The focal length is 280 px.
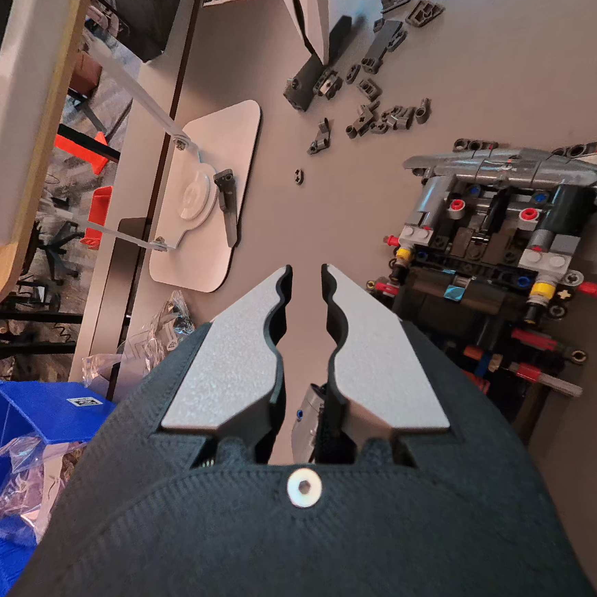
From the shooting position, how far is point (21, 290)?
3.489 m

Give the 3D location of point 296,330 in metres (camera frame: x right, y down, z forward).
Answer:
(-0.002, 0.028, 0.241)

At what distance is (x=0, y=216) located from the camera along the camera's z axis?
18.9cm

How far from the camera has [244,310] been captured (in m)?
0.101

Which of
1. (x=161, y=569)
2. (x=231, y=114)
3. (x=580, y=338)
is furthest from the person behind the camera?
(x=231, y=114)

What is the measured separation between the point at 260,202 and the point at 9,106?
0.594ft

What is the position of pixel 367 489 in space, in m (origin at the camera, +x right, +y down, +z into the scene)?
(0.012, 0.034, 0.049)

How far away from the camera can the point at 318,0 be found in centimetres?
20.9

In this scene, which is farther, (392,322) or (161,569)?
(392,322)

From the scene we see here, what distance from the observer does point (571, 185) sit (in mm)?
116

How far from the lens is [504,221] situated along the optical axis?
0.150m

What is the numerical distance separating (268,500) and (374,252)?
0.612 ft

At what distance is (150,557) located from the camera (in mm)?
43

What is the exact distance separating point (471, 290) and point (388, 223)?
0.298 feet

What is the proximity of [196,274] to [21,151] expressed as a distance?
6.67 inches

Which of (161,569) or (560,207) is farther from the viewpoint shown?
(560,207)

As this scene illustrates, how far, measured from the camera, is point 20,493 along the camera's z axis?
37.8 centimetres

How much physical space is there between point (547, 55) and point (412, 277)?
0.524 ft

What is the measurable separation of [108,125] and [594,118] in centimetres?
381.7

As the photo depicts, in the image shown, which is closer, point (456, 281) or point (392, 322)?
point (392, 322)

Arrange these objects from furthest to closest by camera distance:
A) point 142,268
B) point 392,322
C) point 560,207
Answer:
point 142,268 → point 560,207 → point 392,322

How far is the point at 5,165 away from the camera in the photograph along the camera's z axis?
0.185m

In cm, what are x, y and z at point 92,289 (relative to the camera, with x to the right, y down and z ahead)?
(-37.3, -1.6, 51.4)
